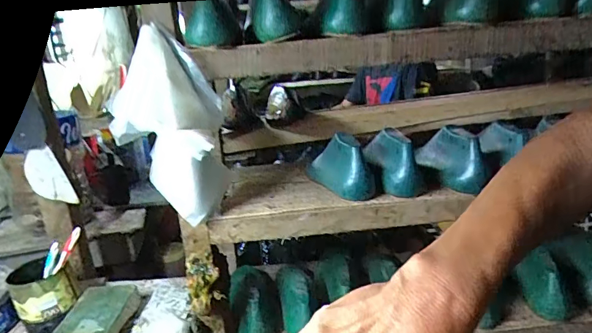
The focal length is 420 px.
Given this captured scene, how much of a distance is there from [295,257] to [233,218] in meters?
0.418

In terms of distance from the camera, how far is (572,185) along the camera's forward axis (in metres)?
0.327

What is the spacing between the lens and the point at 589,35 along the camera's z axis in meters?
0.596

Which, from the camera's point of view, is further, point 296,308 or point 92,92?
point 92,92

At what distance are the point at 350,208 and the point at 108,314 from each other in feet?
1.335

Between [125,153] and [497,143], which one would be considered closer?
[497,143]

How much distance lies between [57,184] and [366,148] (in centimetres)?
55.0

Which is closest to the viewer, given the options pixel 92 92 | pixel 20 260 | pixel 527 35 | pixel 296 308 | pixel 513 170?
pixel 513 170

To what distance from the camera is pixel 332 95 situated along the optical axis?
2.300 metres

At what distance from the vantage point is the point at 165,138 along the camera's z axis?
1.937 feet

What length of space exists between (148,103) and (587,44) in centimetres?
62.8

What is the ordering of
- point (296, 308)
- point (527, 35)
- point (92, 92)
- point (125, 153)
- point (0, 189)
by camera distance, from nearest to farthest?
point (527, 35)
point (296, 308)
point (0, 189)
point (125, 153)
point (92, 92)

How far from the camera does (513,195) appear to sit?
1.085 feet

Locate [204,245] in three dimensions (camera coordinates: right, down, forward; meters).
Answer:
(-0.143, 0.124, 0.662)

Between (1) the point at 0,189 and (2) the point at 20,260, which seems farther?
(1) the point at 0,189

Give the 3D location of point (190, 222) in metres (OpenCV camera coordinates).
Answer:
(-0.157, 0.084, 0.631)

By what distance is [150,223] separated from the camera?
1.380m

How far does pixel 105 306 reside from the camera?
67.2cm

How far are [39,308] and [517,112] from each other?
3.209 feet

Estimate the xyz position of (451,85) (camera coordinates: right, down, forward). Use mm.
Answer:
(596, -309, 1613)

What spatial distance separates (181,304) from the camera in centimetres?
71.1

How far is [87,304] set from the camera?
0.682 meters

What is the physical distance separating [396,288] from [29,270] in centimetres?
65.6
